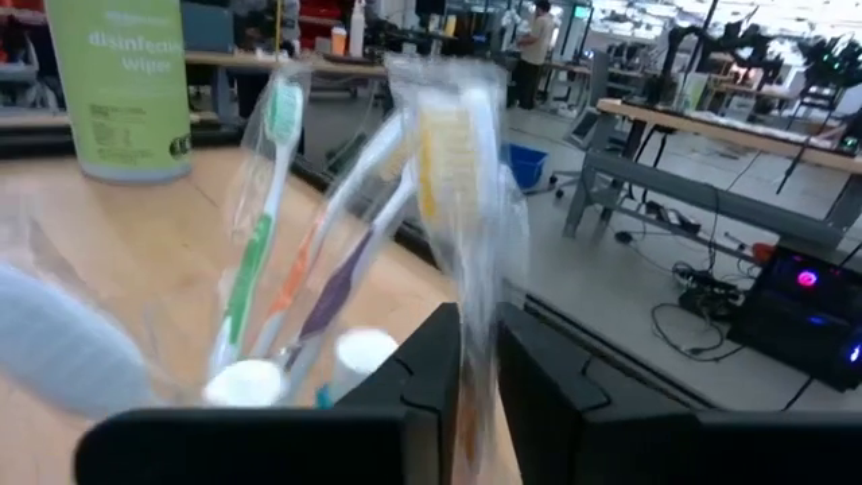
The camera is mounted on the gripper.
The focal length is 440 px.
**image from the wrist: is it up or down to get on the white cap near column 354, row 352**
Down.

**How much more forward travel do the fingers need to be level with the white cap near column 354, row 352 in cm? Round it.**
Approximately 3 centimetres.

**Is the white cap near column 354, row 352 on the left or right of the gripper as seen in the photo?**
Left.

